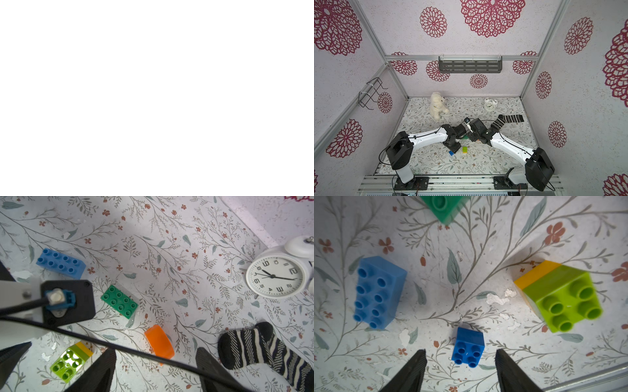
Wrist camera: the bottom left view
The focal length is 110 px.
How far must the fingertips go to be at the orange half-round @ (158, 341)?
The Euclidean distance from the gripper fingertips to the orange half-round @ (158, 341) is 0.103 m.
